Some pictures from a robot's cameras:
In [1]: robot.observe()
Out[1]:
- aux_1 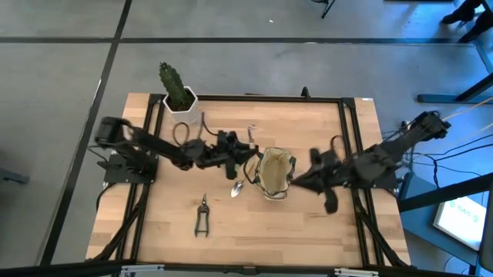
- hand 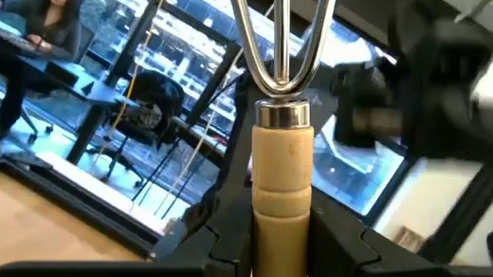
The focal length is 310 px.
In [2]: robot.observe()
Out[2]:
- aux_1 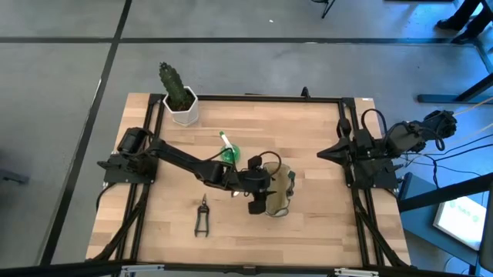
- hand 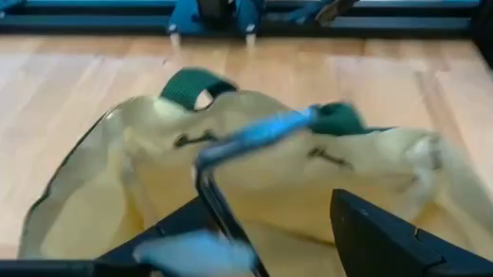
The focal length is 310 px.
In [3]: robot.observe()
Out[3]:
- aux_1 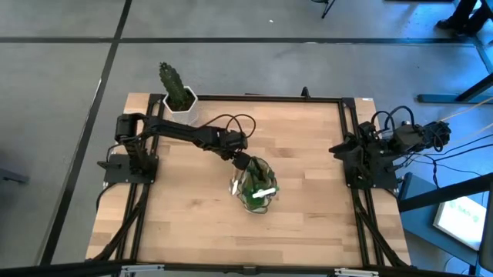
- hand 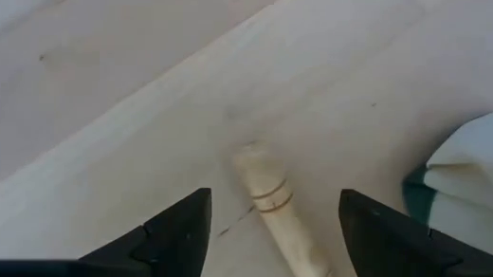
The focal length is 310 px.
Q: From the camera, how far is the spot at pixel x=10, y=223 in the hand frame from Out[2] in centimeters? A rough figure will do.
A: Roughly 27cm.
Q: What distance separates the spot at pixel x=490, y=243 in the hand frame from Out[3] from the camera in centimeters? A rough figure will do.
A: The depth is 14cm.
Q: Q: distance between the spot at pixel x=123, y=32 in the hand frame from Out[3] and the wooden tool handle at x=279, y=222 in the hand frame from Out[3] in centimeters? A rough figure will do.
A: approx 11cm
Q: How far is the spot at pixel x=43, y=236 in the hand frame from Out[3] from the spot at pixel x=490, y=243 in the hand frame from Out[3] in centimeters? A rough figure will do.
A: My estimate is 20cm.
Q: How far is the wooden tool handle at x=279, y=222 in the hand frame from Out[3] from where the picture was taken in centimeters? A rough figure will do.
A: I'd say 14cm.
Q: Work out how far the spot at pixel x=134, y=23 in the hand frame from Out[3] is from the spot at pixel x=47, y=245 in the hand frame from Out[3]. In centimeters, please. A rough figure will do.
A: Estimated: 10cm.
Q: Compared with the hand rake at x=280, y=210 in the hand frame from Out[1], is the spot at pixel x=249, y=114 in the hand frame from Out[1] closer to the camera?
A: no
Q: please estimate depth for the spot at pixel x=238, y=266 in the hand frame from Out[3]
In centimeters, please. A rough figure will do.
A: That's 14cm.
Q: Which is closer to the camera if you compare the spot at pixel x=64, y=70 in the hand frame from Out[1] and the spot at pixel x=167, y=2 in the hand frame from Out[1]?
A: The spot at pixel x=64, y=70 in the hand frame from Out[1], by the look of it.
